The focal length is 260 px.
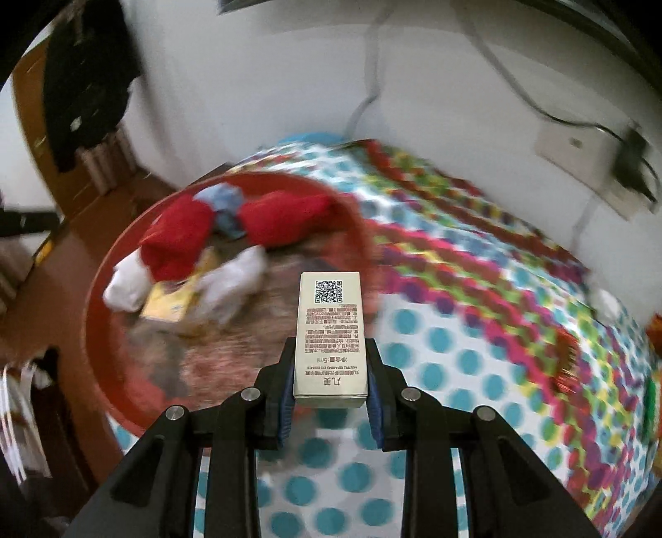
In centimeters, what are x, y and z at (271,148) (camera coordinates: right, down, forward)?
(-9.8, -22.1, 37.7)

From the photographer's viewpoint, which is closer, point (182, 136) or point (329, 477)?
point (329, 477)

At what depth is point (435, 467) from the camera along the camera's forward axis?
0.149 feet

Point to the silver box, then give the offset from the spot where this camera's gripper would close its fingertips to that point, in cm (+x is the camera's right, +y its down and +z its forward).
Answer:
[330, 331], offset (-0.1, -1.5, -2.4)

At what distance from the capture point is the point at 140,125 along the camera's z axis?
42.48 inches

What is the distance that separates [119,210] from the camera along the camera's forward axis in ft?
4.782

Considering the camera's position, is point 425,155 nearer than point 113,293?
No

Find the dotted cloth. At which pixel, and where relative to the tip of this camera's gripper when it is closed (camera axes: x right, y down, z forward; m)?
(476, 290), offset (0.147, -0.027, 0.099)

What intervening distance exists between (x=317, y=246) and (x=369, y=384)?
0.625ft

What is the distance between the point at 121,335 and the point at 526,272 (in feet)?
1.494

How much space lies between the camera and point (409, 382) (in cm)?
18.0

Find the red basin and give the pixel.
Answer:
[232,186]

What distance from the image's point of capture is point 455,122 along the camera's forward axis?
26.9 cm

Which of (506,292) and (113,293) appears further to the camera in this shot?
(506,292)

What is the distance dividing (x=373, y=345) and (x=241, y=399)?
58mm

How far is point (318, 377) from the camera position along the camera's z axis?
0.305 feet

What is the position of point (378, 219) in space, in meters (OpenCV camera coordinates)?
(0.056, -0.071, 0.288)

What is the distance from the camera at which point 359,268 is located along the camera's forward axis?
0.719 feet

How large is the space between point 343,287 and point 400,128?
1.088ft

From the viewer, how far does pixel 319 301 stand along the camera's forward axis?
114 millimetres
